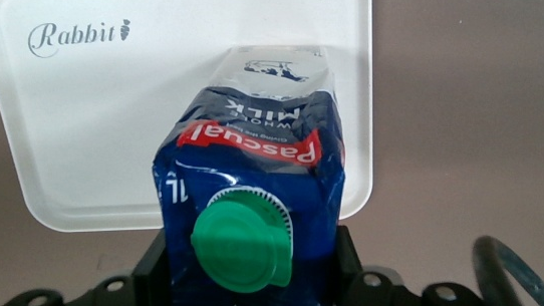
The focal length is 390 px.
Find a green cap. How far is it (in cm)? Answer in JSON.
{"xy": [242, 244], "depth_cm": 11.9}
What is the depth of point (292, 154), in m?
0.130
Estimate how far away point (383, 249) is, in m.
0.359
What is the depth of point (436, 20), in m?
0.301
